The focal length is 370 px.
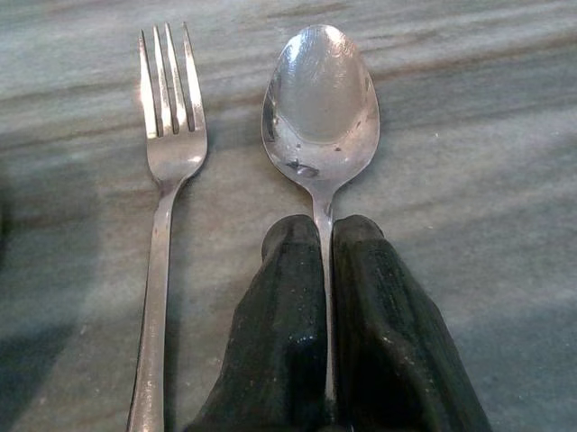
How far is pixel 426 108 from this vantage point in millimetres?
126

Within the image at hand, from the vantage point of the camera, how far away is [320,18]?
0.170 metres

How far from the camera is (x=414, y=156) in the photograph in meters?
0.114

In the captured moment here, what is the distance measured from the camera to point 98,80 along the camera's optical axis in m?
0.157

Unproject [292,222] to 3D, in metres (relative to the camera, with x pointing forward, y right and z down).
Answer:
(0.102, 0.002, 0.004)

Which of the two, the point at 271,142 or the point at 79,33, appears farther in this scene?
the point at 79,33

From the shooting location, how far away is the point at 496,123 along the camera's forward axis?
118 millimetres

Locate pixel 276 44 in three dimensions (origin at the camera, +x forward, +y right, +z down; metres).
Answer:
(0.160, -0.005, -0.073)

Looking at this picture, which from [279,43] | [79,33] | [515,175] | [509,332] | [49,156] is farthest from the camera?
[79,33]

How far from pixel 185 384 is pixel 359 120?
93 mm

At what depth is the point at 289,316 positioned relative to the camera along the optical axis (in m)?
0.064

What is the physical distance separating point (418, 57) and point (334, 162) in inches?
2.53

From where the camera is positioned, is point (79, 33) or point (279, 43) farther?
point (79, 33)

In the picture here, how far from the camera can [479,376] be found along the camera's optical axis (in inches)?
2.96

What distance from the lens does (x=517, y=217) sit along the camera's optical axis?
0.098 metres

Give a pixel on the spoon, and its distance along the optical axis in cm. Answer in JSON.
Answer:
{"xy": [320, 100], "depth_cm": 12.3}

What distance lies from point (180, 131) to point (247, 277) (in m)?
0.062

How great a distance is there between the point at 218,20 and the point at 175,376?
0.164 metres
